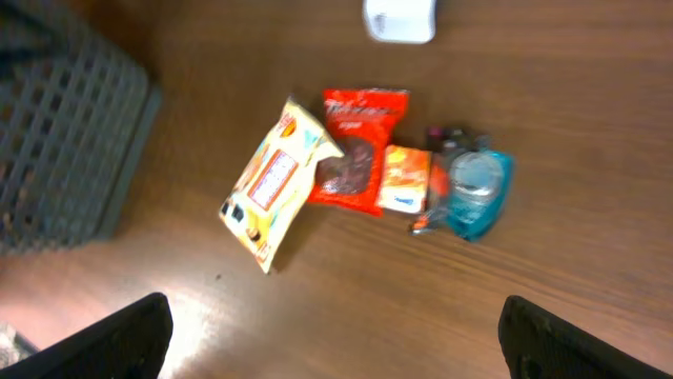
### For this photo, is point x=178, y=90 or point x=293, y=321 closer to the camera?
point x=293, y=321

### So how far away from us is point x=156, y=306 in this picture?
approx. 88 mm

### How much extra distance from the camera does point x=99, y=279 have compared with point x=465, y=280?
approx. 234 mm

